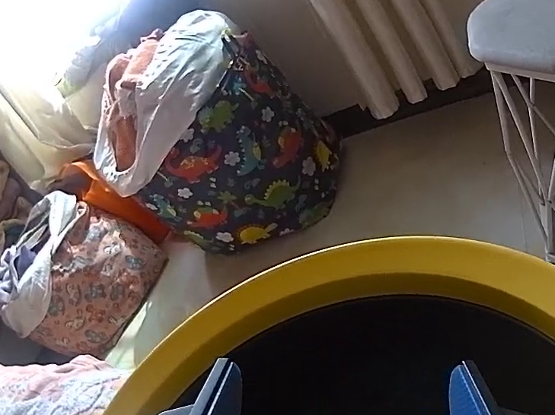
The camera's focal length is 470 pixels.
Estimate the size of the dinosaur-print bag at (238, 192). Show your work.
Actual span ≈ 50.1 cm
Opposite edges: (206, 250), (293, 93)
Apparent span = √((293 − 206)² + (250 − 93)²) = 179 px
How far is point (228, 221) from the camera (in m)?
1.192
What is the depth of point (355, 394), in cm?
26.3
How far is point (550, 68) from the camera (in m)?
0.453
